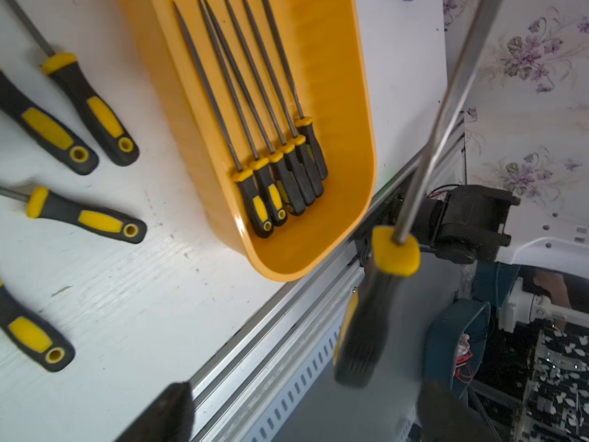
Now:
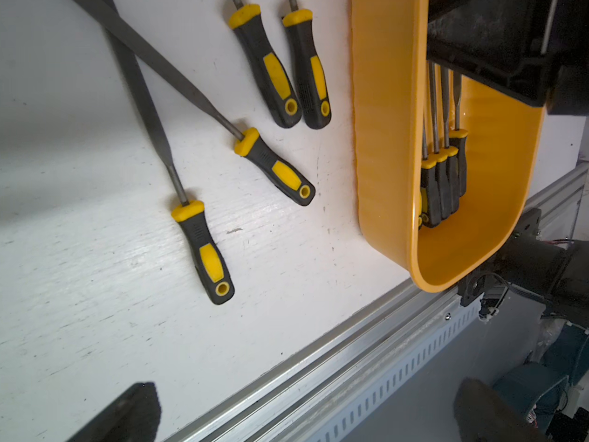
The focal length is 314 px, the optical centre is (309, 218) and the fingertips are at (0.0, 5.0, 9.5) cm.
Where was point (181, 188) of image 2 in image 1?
out of view
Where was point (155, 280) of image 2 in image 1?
out of view
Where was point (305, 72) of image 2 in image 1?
[88, 115]
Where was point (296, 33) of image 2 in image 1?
[60, 79]
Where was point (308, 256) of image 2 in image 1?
[169, 286]
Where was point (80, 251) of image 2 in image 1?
out of view
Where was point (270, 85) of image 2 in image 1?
[42, 139]
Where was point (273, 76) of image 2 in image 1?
[42, 129]
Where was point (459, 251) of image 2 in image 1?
[324, 232]
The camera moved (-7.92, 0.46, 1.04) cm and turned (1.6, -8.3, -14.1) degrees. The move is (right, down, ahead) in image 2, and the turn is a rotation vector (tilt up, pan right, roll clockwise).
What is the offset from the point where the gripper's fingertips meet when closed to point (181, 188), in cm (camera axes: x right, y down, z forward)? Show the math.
Same point in image 1: out of view, so can't triangulate
Depth by eye ≈ 16.2 cm
Right of the camera = (x - centre x) * depth / focal length = (181 - 309) * 16.2 / 314 = -6.6 cm
Down from the camera = (y - centre y) * depth / focal length = (188 - 218) * 16.2 / 314 = -1.5 cm
From the fingertips = (right, down, depth) - fingertips = (-6.6, -1.5, 16.2) - (0.0, 5.0, 9.5) = (-6.6, -6.5, 6.7) cm
Between the fingers? no
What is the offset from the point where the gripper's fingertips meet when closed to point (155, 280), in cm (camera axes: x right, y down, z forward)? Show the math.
Same point in image 1: out of view, so can't triangulate
Depth by eye ≈ 17.5 cm
Right of the camera ≈ -8.6 cm
Down from the camera ≈ 3.2 cm
From the fingertips = (right, down, depth) - fingertips = (-8.6, 3.2, 17.5) - (0.0, 5.0, 9.5) = (-8.6, -1.8, 8.0) cm
Between the fingers? no
